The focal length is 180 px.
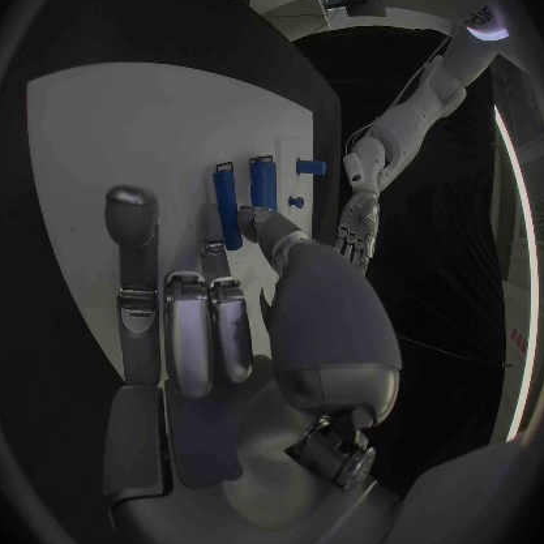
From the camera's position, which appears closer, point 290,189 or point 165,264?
point 165,264

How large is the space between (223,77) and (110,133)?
10.5 cm

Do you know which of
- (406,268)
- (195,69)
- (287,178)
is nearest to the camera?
(195,69)

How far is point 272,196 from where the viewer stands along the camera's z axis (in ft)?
0.518

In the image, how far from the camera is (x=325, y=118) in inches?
14.26

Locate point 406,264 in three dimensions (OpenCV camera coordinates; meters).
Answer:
(0.653, -0.018, 0.718)

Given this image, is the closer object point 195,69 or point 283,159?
point 195,69

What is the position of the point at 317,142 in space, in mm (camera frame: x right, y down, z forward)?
(104, -221, 333)

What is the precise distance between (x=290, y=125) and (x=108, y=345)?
0.941 feet

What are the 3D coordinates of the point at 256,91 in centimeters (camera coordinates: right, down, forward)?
(-1.3, -15.4, 14.7)

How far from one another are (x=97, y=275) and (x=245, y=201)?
0.416 feet

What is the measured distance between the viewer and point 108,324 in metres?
0.078

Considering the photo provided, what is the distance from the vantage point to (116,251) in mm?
77

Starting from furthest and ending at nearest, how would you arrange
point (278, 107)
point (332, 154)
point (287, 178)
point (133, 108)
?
point (332, 154)
point (287, 178)
point (278, 107)
point (133, 108)

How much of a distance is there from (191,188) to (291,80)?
22.4cm

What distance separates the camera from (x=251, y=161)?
0.141 metres

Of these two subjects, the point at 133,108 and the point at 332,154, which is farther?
the point at 332,154

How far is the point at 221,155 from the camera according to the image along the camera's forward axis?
0.131m

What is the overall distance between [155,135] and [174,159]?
0.019 metres

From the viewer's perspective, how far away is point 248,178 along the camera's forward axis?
0.491 ft

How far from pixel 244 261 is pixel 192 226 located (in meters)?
0.078

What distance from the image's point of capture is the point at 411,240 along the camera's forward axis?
0.689 meters

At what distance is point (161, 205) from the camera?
97 millimetres
